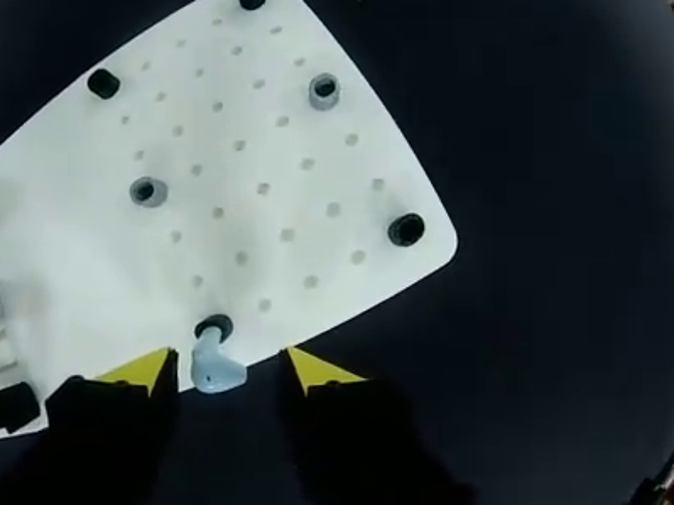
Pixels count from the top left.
Say the depth of the surface at column 286, row 215. Give it in inches. Leave out the unit.
5.3
Is the white board seen at column 232, row 134 nearer to the camera than the earbud seen at column 215, row 367, or the other way round?
earbud
Now find how far the white board seen at column 232, row 134 is from the surface at column 171, row 205. Give it in inches. Leave out the unit.
1.5
Quick sanity check: the surface at column 298, row 61 more than 8 inches out from the camera? True or false?
false
Checking: how far is the surface at column 195, row 259 from my camera right now? Give it in inches. Leave out the unit.
5.2
Tell me how far it is between the earbud seen at column 215, row 367 and the surface at column 49, row 65. Give it in inches. Leave out the unit.
7.4
